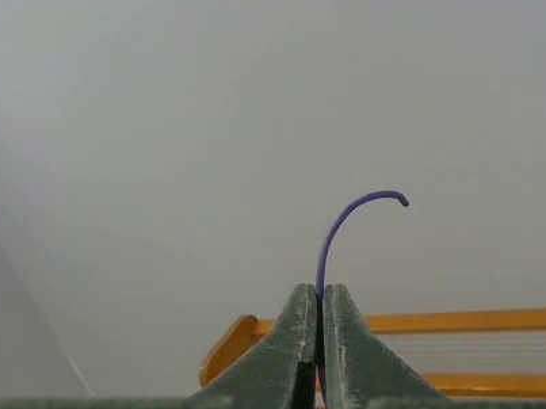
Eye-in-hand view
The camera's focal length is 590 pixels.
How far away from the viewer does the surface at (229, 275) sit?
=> 29.4 inches.
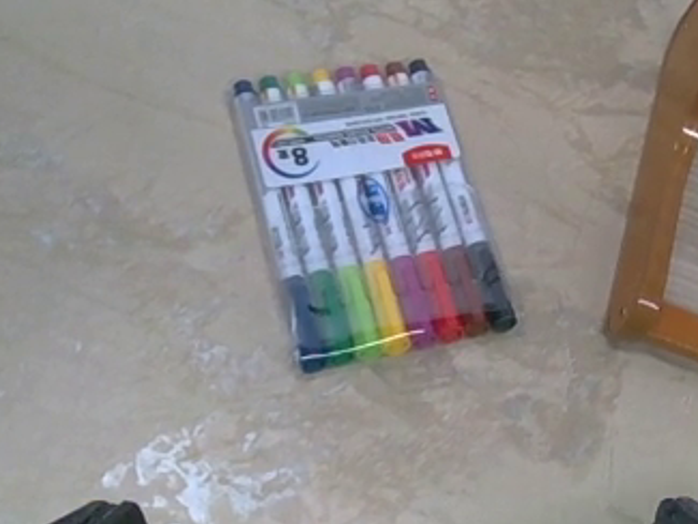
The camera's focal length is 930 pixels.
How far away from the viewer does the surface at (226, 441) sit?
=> 15.1 inches.
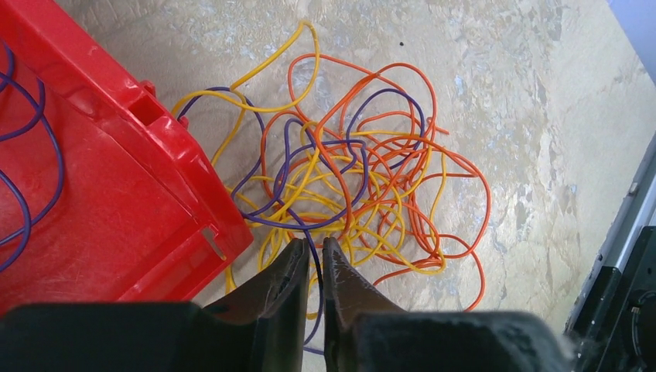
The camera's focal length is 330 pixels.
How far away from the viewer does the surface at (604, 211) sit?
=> 12.3 inches.
